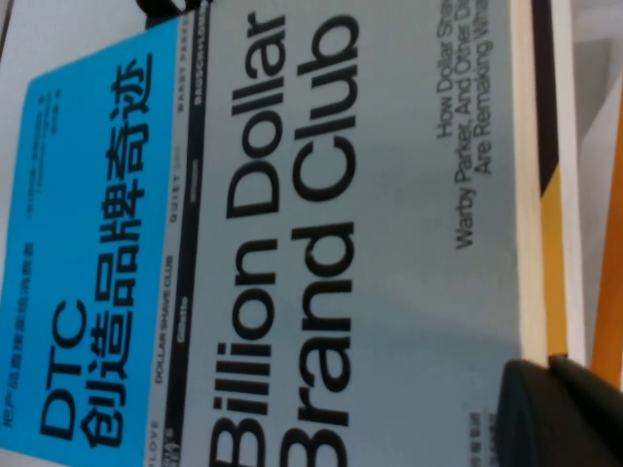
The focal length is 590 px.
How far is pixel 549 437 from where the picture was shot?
86mm

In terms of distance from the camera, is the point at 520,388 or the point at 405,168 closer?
the point at 520,388

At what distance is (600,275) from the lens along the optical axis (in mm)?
169

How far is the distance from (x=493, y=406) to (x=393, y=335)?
0.027 meters

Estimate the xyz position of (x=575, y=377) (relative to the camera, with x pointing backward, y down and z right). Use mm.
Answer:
(-105, 23, 47)

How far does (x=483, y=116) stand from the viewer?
0.454ft

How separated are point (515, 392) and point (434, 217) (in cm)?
4.8

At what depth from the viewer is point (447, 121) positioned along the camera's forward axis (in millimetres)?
144

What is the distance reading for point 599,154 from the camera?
0.175 m

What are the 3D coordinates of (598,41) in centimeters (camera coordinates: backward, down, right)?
(-18.1, -6.3, 8.8)

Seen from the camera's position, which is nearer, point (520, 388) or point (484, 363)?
point (520, 388)

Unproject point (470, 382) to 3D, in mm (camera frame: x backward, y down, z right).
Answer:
(-128, 29, 35)

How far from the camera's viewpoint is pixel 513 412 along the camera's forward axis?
4.23 inches

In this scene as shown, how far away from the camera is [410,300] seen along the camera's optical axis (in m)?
0.140

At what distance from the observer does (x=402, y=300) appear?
0.141m

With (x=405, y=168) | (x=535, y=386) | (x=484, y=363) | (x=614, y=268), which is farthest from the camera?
(x=614, y=268)

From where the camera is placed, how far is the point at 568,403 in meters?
0.096

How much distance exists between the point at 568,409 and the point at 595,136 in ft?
0.361

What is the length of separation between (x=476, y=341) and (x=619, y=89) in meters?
0.098

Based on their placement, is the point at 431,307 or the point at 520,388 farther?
the point at 431,307

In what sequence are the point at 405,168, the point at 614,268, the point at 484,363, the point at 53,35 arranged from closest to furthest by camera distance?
the point at 484,363 < the point at 405,168 < the point at 614,268 < the point at 53,35

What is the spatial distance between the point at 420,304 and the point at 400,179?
3.2 centimetres

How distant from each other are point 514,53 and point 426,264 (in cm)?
5.3
